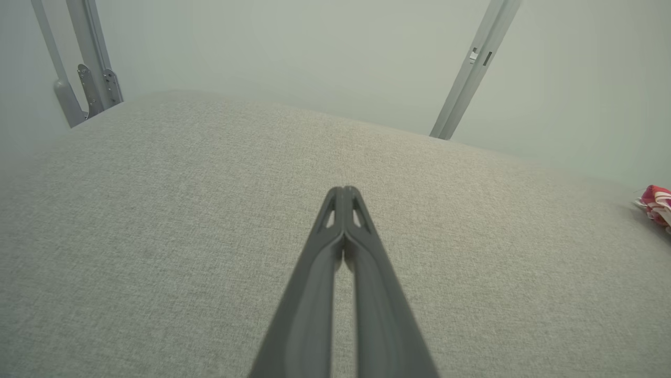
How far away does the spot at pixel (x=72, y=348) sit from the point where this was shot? about 140mm
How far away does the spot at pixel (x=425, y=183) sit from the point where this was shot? about 321mm
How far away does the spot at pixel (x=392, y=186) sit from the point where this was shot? about 302mm
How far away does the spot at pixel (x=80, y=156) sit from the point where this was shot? about 260mm
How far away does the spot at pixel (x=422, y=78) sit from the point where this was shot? about 688mm
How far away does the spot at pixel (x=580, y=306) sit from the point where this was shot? about 223mm
